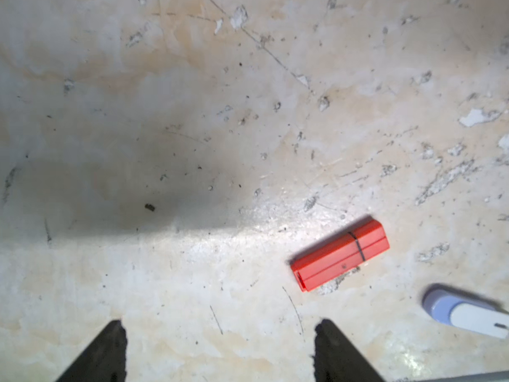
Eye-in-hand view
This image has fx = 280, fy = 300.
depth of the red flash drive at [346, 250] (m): 0.158
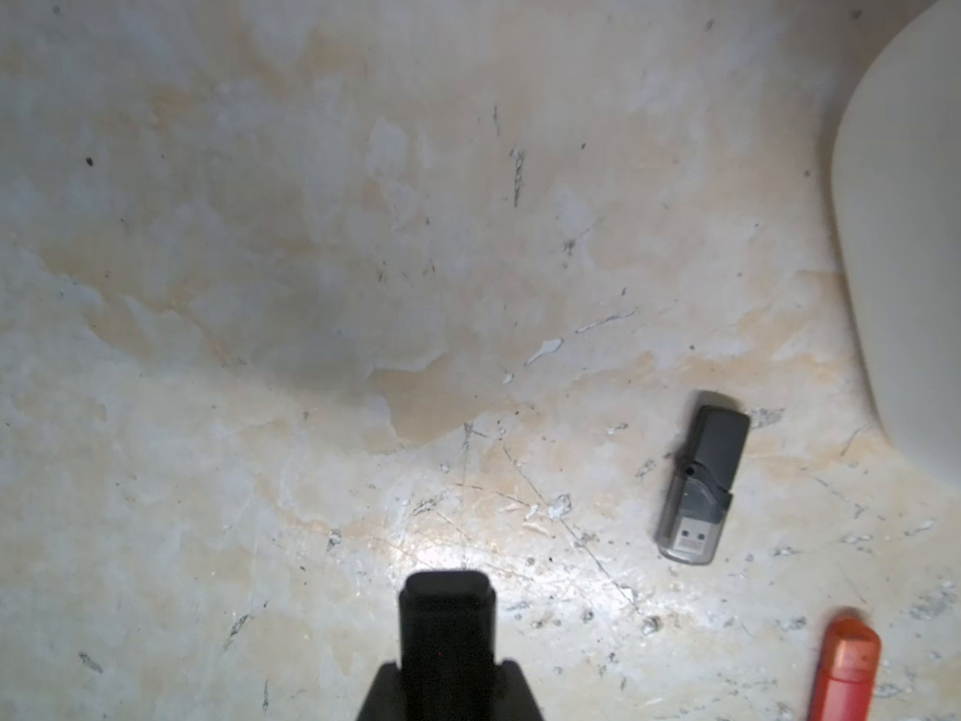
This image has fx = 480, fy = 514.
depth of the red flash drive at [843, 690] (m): 0.180
